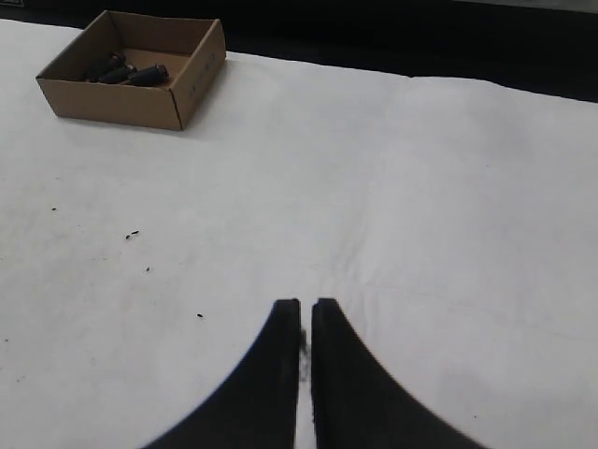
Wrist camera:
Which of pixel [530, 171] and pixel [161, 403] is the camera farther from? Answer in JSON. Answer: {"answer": "pixel [530, 171]"}
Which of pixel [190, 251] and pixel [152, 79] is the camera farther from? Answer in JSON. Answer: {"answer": "pixel [152, 79]"}
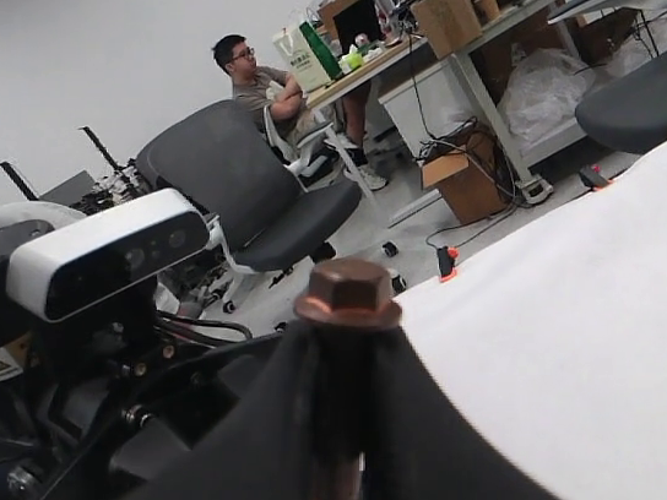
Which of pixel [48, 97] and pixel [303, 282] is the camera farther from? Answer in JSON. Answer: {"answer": "pixel [48, 97]"}
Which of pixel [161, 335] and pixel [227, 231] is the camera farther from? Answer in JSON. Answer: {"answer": "pixel [227, 231]"}
